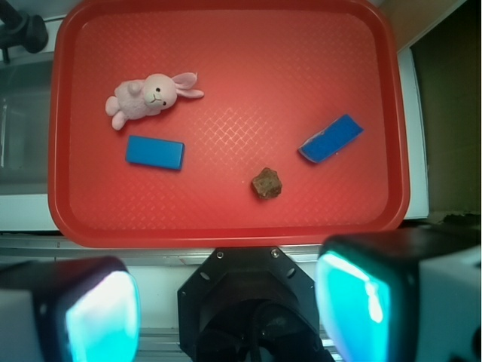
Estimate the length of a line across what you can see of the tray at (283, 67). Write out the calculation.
Physical span: about 40.5 cm
Edges: (50, 124), (404, 124)
Apparent span = 404 - 50 = 354 px
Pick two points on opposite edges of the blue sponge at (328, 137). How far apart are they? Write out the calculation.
Physical span: about 2.7 cm
Edges: (324, 130), (337, 150)
Apparent span = sqrt((337 - 324)^2 + (150 - 130)^2) = 24 px
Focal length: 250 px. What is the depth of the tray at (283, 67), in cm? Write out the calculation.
Distance = focal length * physical span / apparent span = 250 * 40.5 / 354 = 28.6 cm
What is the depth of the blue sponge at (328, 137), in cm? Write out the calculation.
Distance = focal length * physical span / apparent span = 250 * 2.7 / 24 = 28.1 cm
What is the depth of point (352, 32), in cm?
29.8
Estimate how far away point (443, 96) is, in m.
0.264
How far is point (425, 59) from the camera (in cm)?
28.1
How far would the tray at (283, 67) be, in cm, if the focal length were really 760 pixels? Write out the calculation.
Distance = focal length * physical span / apparent span = 760 * 40.5 / 354 = 86.9 cm
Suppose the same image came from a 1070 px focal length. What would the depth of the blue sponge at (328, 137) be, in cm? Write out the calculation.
Distance = focal length * physical span / apparent span = 1070 * 2.7 / 24 = 120.4 cm
